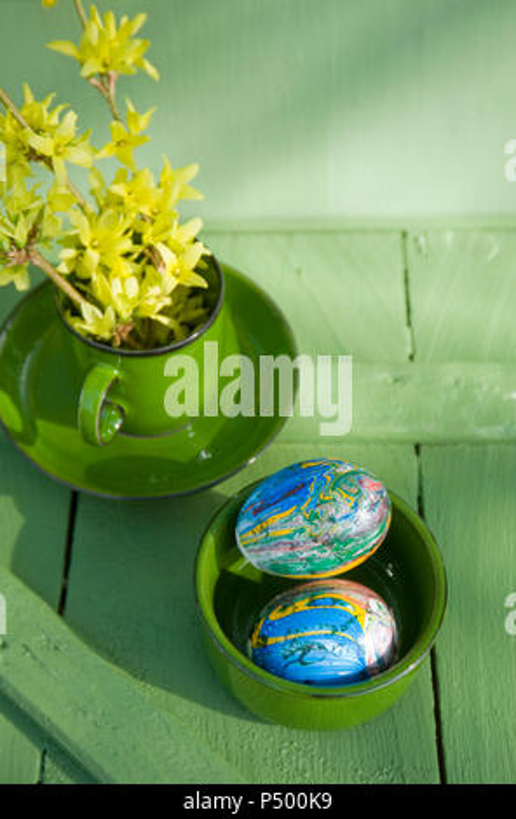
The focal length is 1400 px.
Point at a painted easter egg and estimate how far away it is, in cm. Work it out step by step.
Location: (314, 520)
Edge pixels: (237, 539), (389, 500)
Span in pixels = √((389 - 237)² + (539 - 500)²) = 157 px
Physical span ≈ 5.7 cm
Distance = focal length · physical span / span in pixels = 1400 · 5.7 / 157 = 50.8 cm
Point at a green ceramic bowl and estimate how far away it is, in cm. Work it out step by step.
Location: (255, 589)
Edge pixels: (203, 629), (445, 607)
Span in pixels = √((445 - 203)² + (629 - 607)²) = 243 px
Physical span ≈ 9.1 cm
Distance = focal length · physical span / span in pixels = 1400 · 9.1 / 243 = 52.4 cm
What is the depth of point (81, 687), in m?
0.532
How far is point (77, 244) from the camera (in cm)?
52.6
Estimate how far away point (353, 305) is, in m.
0.657
